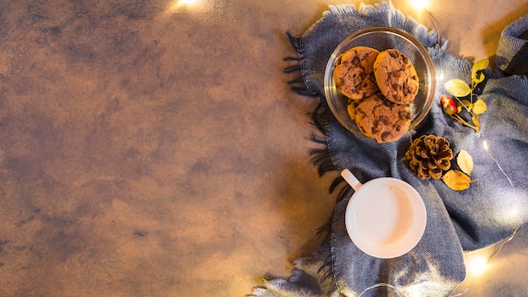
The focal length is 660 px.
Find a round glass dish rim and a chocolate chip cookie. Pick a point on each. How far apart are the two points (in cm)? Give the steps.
Round glass dish rim: pixel (401, 35), depth ~ 76.5 cm
Chocolate chip cookie: pixel (382, 118), depth ~ 72.8 cm
Offset across the image ~ 10.3 cm
Depth offset = 76.5 - 72.8 = 3.7 cm
Total distance = sqrt(offset across the image**2 + depth offset**2) = sqrt(10.3**2 + 3.7**2) = 10.9 cm
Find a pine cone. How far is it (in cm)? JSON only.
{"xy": [429, 156], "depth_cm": 75.9}
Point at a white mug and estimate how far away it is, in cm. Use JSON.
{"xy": [384, 216], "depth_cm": 76.9}
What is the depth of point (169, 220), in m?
0.799
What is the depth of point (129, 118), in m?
0.792
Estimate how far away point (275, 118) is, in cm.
79.8
